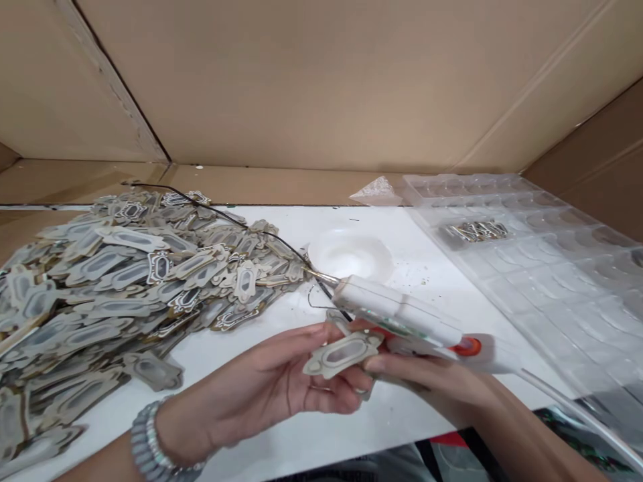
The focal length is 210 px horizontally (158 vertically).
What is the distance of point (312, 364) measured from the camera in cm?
14.2

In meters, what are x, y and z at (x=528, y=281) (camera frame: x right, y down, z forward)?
(0.306, 0.080, 0.305)

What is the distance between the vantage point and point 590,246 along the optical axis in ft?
1.25

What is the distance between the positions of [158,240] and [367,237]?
285 millimetres

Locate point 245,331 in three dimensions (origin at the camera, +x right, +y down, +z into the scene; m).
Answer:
(-0.086, 0.138, 0.244)

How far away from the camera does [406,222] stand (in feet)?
1.35

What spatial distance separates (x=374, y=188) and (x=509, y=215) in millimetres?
314

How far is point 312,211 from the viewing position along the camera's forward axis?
405mm

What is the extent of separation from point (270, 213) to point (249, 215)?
38 mm

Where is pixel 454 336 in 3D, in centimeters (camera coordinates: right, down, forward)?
(7.3, 7.0, 11.6)

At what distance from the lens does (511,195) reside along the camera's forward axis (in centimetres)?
46.4

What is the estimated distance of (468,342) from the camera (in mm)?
128

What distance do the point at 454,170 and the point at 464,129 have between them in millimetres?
132

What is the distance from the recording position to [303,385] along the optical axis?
0.17 metres

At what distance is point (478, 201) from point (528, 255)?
17.2 centimetres

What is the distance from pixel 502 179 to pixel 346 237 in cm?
49.3

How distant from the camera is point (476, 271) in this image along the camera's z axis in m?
0.34

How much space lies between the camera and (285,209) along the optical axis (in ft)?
1.31
